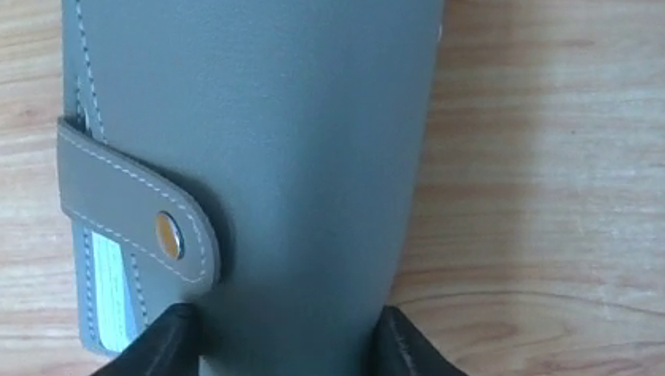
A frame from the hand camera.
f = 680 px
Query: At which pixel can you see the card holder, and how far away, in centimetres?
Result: (265, 103), 11.6 cm
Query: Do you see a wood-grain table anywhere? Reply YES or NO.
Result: YES.
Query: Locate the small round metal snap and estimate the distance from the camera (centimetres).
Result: (167, 234), 13.1 cm
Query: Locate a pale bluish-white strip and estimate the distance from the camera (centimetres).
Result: (105, 287), 15.6 cm
